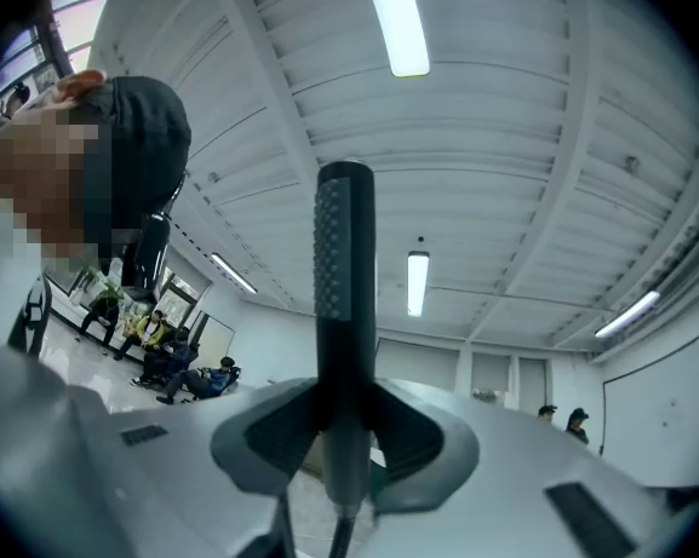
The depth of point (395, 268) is 282 cm.
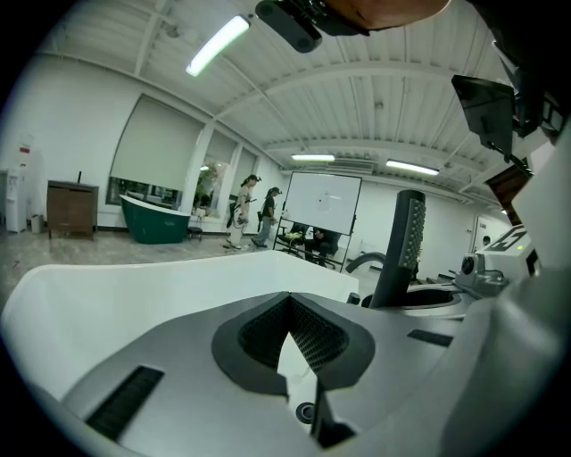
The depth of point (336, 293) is 87 cm.
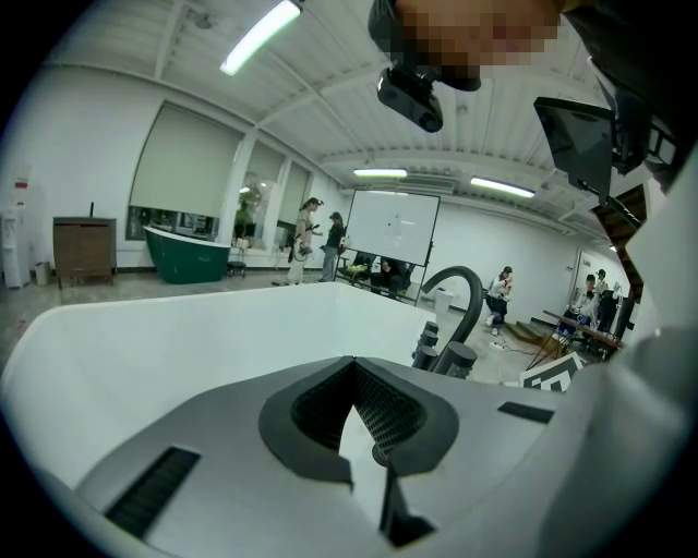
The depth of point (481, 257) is 312 cm.
